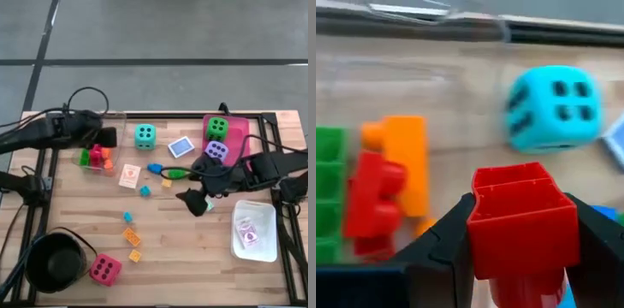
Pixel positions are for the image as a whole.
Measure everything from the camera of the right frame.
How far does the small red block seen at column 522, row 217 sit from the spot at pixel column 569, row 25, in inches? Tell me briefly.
Best guess: 14.9 inches.
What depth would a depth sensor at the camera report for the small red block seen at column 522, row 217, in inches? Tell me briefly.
Estimated at 3.0 inches.
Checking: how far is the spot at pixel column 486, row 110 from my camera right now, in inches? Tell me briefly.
Maybe 13.1 inches.
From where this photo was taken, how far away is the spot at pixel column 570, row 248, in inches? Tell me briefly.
3.0 inches or so.
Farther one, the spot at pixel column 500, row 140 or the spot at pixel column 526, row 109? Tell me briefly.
The more distant is the spot at pixel column 500, row 140.
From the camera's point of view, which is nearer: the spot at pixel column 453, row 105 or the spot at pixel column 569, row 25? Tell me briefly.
I'd say the spot at pixel column 453, row 105.
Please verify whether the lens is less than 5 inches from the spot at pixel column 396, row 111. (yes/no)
no
